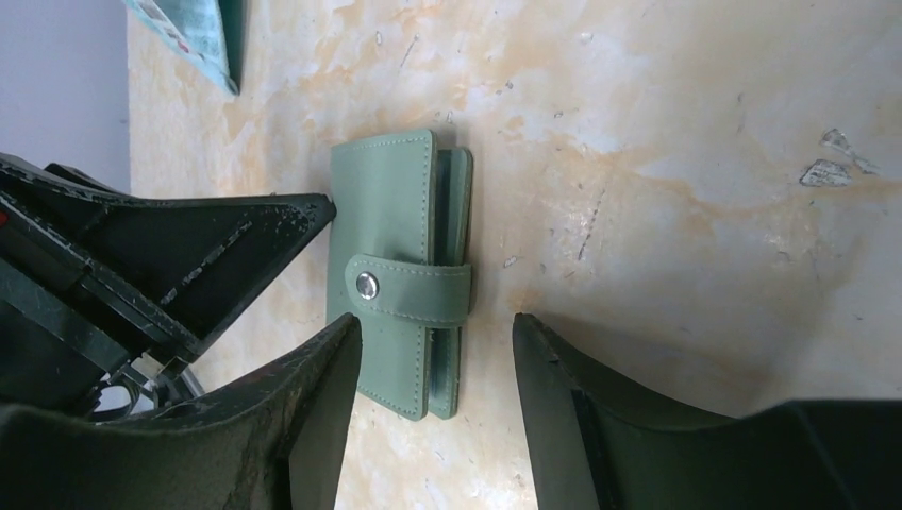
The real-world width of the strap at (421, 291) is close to 2 centimetres.
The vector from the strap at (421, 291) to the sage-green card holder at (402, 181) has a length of 4 centimetres.
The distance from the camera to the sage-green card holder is 17 centimetres.
